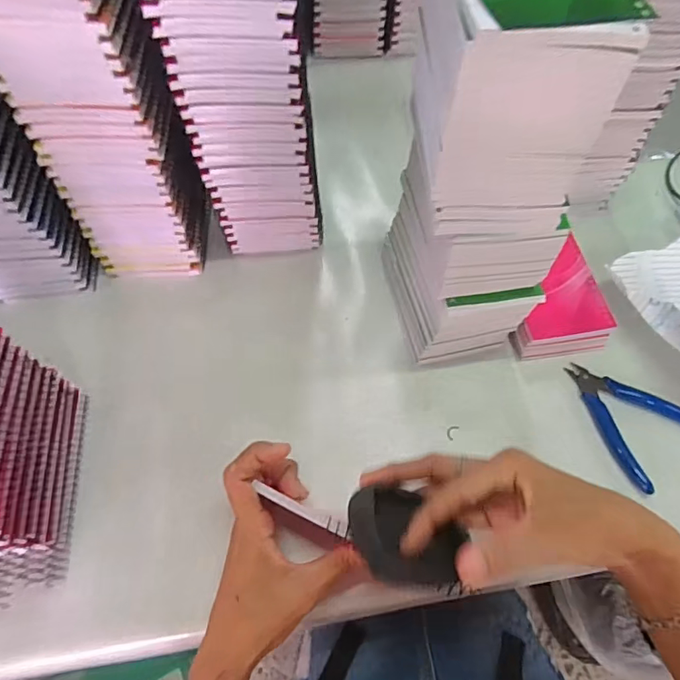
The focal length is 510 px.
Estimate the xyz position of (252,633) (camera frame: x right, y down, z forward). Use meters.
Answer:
(-0.054, 0.184, 0.305)

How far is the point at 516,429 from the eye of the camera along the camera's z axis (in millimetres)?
420

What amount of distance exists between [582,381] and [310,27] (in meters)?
0.526

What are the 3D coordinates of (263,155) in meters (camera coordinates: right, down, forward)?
(-0.060, -0.147, 0.427)

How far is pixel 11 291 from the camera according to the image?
0.489m

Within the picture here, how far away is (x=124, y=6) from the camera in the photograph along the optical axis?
0.337 meters

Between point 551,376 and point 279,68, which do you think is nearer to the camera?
point 279,68

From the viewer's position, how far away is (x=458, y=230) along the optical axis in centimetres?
33.1

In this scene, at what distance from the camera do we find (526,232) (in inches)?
13.31

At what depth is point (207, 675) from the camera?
0.301 m

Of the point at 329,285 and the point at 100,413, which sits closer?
the point at 100,413

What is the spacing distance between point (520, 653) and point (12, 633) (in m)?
0.446

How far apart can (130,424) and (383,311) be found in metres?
0.246

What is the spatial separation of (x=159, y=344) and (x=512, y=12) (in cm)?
37.2

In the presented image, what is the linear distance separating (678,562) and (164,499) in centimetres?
36.4

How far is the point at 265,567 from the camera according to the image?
1.044 feet

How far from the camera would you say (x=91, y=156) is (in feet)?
1.337

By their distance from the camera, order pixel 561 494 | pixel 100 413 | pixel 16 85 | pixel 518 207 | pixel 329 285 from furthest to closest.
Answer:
pixel 329 285 > pixel 100 413 > pixel 16 85 > pixel 518 207 > pixel 561 494

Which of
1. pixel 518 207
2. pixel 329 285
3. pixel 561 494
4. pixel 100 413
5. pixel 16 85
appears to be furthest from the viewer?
pixel 329 285

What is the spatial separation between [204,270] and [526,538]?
38.9 centimetres

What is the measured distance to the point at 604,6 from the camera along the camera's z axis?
0.232 meters

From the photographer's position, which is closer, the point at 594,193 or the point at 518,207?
the point at 518,207

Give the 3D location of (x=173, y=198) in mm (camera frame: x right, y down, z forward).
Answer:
(-140, -117, 448)
